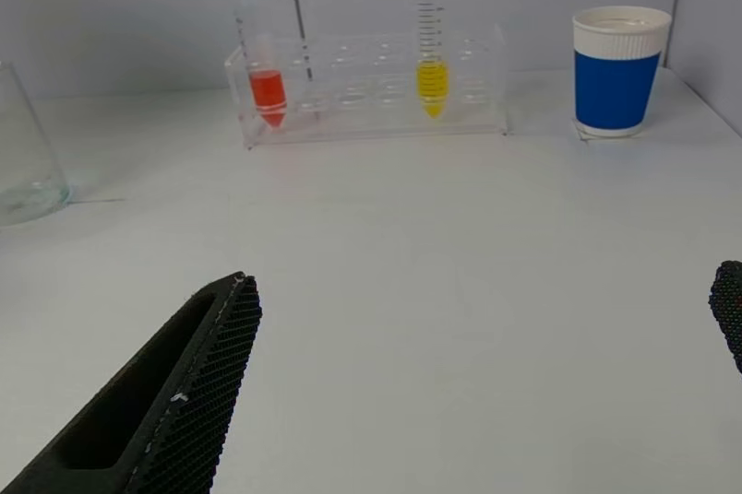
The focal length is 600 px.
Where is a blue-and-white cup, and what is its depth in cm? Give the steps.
Location: (621, 32)
Edges: (575, 71), (654, 71)
Size in pixels = 654 − 575 = 79 px
True size ≈ 6.3 cm
Depth = focal length × true size ÷ size in pixels = 600 × 6.3 ÷ 79 = 47.8 cm
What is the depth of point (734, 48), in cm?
52.1
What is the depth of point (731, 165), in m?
0.474
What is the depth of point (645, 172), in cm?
46.8
